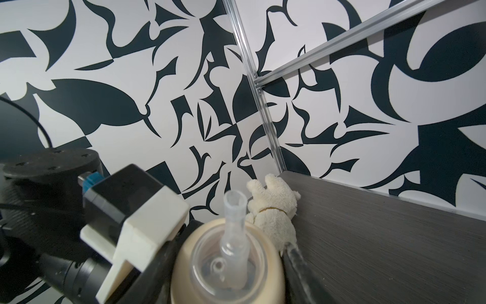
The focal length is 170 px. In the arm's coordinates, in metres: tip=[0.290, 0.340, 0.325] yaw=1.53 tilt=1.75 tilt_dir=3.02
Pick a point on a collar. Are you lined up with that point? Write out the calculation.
Collar: pixel (184, 262)
Spot straight below the gripper: (235, 250)
Offset right in the image: about -0.022 m
Offset up in the image: about -0.012 m
Image right, in the arm's axes = (cos(yaw), sin(yaw)) = (cos(1.53), sin(1.53)) = (0.041, 0.999)
Image up, in the arm's axes = (-sin(yaw), cos(yaw)) = (-0.999, 0.041)
Move = offset right * image right + offset up * image up = -0.022 * (0.041, 0.999) + (-0.012) * (-0.999, 0.041) = (0.011, -0.022) m
Target = tip + move = (0.290, 0.340) + (0.011, -0.022) = (0.301, 0.318) m
Distance to move = sqrt(0.011^2 + (-0.022)^2) = 0.025 m
Lined up (within 0.02 m)? 0.025 >= 0.02, so no
